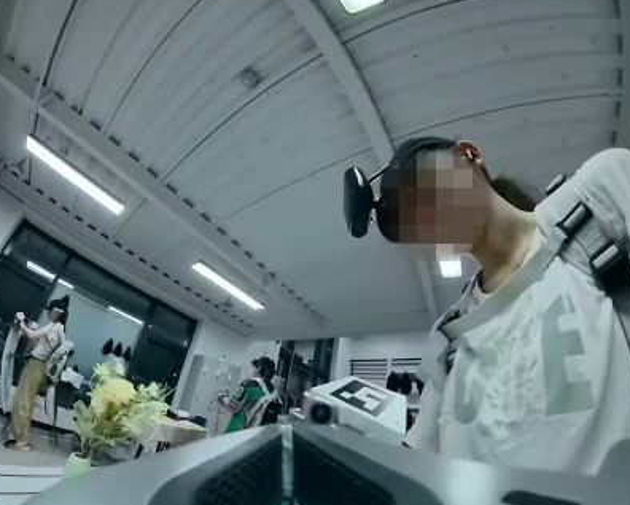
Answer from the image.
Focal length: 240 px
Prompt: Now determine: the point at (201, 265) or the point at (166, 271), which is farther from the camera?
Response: the point at (166, 271)

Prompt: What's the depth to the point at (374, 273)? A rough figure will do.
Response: about 3.0 m

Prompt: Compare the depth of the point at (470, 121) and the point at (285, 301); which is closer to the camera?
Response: the point at (470, 121)

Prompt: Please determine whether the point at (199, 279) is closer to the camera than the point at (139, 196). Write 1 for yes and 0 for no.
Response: 0

